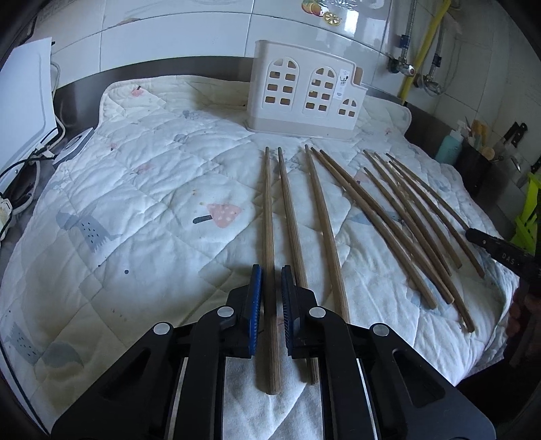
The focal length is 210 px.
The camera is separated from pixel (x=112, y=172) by 17 centimetres.
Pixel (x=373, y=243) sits 16 centimetres from the camera.
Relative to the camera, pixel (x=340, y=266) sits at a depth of 14 centimetres.
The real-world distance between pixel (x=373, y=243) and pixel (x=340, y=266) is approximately 4 centimetres.
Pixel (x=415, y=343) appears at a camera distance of 10 centimetres.
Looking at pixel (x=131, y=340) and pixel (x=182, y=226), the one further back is pixel (x=182, y=226).
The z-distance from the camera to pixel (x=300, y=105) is 28 centimetres.
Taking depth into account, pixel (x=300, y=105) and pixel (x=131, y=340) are 33 centimetres apart.
